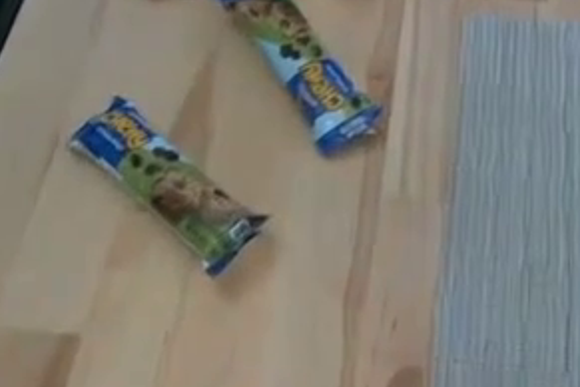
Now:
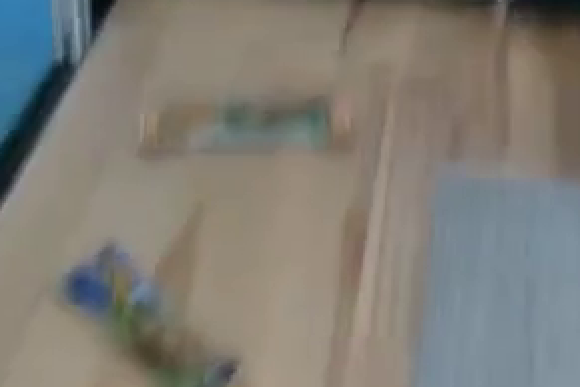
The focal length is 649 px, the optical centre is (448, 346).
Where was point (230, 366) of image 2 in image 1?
[254, 221]
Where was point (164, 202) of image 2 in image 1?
[174, 48]
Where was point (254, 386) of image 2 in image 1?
[281, 239]
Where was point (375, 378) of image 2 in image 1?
[408, 231]
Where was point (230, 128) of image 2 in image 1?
out of view
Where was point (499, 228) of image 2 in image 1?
[537, 72]
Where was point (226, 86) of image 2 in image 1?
out of view
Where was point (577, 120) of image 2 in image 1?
out of view
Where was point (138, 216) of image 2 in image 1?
[147, 64]
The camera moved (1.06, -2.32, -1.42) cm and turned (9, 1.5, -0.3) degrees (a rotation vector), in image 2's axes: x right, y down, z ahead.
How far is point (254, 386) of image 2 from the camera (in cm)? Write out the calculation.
Same point in image 1: (281, 239)
Lens distortion: small
Corrected for the turn = (281, 239) rotated by (-9, -1.5, 0.3) degrees = (265, 341)
Parallax in y = 341 − 386 = -45 px
Pixels from centre = 341 − 346 = -5 px
Depth = (focal length × move down − pixels from centre × move ahead) ÷ parallax = (649 × (-2.32) − (-5) × (-1.42)) ÷ (-45) = (-1505.68 − 7.1) ÷ (-45) = -1512.78 ÷ (-45) = 33.6 cm
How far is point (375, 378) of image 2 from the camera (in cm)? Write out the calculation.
Same point in image 1: (408, 231)
Lens distortion: small
Corrected for the turn = (408, 231) rotated by (-9, -1.5, 0.3) degrees = (392, 334)
Parallax in y = 334 − 378 = -44 px
Pixels from centre = 334 − 346 = -12 px
Depth = (focal length × move down − pixels from centre × move ahead) ÷ parallax = (649 × (-2.32) − (-12) × (-1.42)) ÷ (-44) = (-1505.68 − 17.04) ÷ (-44) = -1522.72 ÷ (-44) = 34.6 cm
